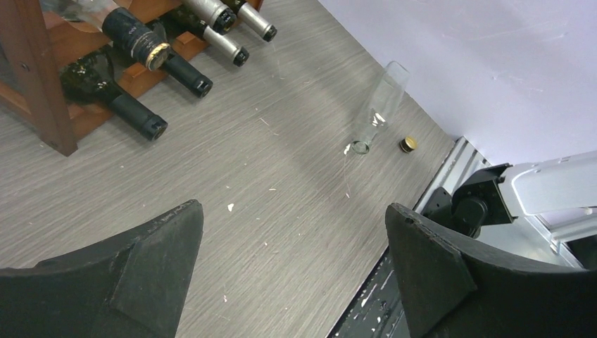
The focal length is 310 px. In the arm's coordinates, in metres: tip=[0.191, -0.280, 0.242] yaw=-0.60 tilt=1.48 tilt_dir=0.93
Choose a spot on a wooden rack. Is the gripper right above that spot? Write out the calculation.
Wooden rack: at (46, 41)
Going straight down, the gripper lands at: (205, 298)
Offset right in the picture ~ -0.164 m
Offset up in the picture ~ 0.126 m
Picture right, in the arm's axes = (cos(yaw), sin(yaw)) = (cos(-0.60), sin(-0.60)) = (0.825, -0.565)
Picture up, in the arm's axes = (-sin(yaw), cos(yaw)) = (0.565, 0.825)
Move = offset right * picture right + offset up * picture up = -0.164 * (0.825, -0.565) + 0.126 * (0.565, 0.825) = (-0.064, 0.197) m
New position = tip + move = (0.191, -0.280) + (-0.064, 0.197) = (0.127, -0.083) m
Distance to move = sqrt((-0.064)**2 + 0.197**2) = 0.207 m
Lined up (within 0.02 m)? 0.207 >= 0.02, so no
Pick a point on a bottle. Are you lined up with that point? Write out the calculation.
Bottle: at (139, 35)
Going straight down, the gripper lands at: (205, 298)
Offset right in the picture ~ -0.114 m
Offset up in the picture ~ 0.165 m
Picture right, in the arm's axes = (cos(yaw), sin(yaw)) = (cos(-0.60), sin(-0.60)) = (0.825, -0.565)
Picture up, in the arm's axes = (-sin(yaw), cos(yaw)) = (0.565, 0.825)
Move = offset right * picture right + offset up * picture up = -0.114 * (0.825, -0.565) + 0.165 * (0.565, 0.825) = (-0.001, 0.201) m
New position = tip + move = (0.191, -0.280) + (-0.001, 0.201) = (0.190, -0.079) m
Distance to move = sqrt((-0.001)**2 + 0.201**2) = 0.201 m
Lined up (within 0.02 m)? 0.201 >= 0.02, so no
